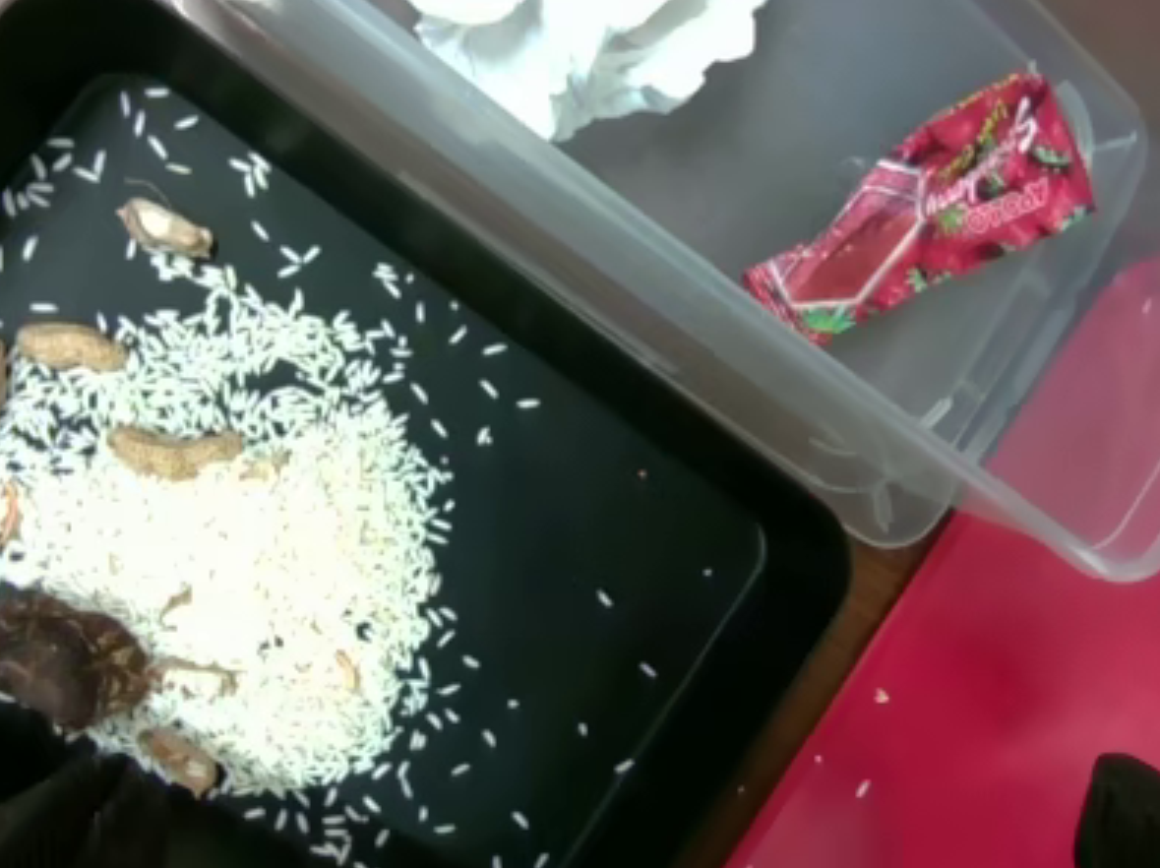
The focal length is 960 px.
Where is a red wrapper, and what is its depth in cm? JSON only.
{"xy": [978, 187], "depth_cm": 31.9}
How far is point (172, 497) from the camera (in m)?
0.273
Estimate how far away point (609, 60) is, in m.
0.266
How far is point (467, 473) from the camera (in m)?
0.297
